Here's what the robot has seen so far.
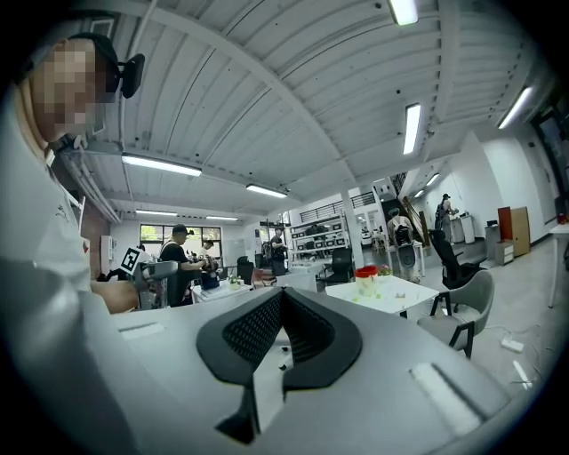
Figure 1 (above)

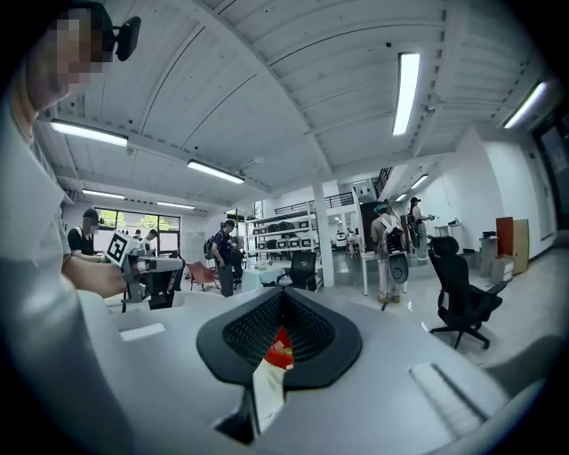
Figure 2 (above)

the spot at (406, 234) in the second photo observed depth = 3.56 m
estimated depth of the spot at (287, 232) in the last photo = 3.28 m
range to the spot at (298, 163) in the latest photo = 2.95 m
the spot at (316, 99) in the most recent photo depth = 1.36 m
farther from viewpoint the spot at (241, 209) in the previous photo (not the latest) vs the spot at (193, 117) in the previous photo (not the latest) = The spot at (241, 209) in the previous photo (not the latest)
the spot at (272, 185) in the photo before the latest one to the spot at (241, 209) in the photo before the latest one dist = 1.94 m
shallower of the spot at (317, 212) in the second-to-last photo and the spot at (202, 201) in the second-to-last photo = The spot at (202, 201) in the second-to-last photo
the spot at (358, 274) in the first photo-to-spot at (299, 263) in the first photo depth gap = 2.76 m
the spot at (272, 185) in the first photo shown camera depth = 3.74 m
